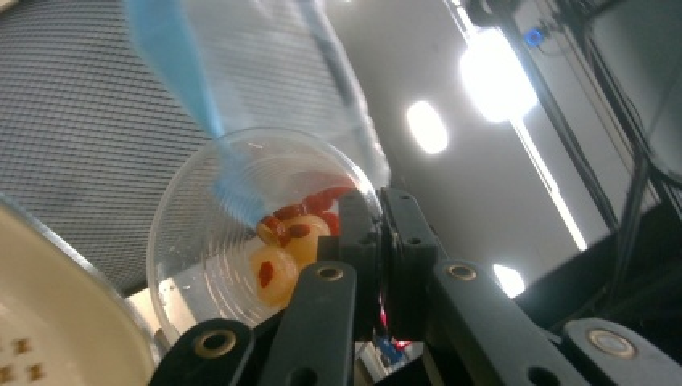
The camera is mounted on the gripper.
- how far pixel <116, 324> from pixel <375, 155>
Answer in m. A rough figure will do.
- That's roughly 0.15 m.
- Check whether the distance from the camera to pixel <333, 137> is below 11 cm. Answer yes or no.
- no
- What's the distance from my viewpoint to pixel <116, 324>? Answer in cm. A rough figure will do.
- Somewhere near 15 cm.
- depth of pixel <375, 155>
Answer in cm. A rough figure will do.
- I'd estimate 20 cm.
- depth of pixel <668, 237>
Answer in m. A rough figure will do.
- About 0.92 m.
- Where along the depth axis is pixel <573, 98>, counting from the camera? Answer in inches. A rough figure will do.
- Around 41 in.
